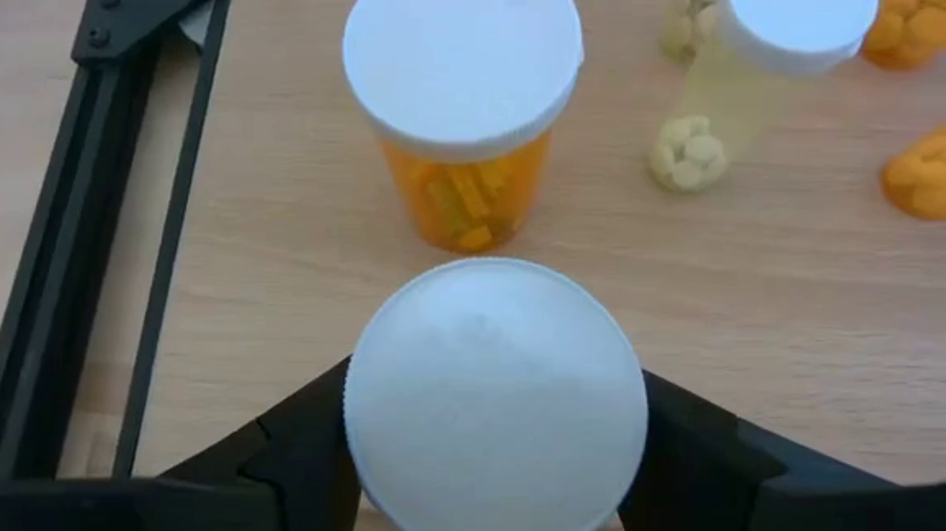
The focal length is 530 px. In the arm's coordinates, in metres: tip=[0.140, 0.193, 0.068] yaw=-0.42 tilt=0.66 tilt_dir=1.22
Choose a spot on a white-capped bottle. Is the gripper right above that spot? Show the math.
White-capped bottle: at (495, 410)
Spot straight below the gripper: (477, 376)
Error right in the image ~ 0.001 m
Error up in the image ~ -0.009 m
Image right, in the arm's axes = (cos(yaw), sin(yaw)) = (cos(-0.42), sin(-0.42)) = (0.913, -0.408)
Image up, in the arm's axes = (-sin(yaw), cos(yaw)) = (0.408, 0.913)
Move = error right * image right + error up * image up = 0.001 * (0.913, -0.408) + (-0.009) * (0.408, 0.913) = (-0.003, -0.009) m
Goal = tip + move = (0.140, 0.193) + (-0.003, -0.009) = (0.137, 0.184) m
Distance to move = sqrt((-0.003)**2 + (-0.009)**2) = 0.009 m
Lined up (within 0.02 m)? 0.009 < 0.02, so yes
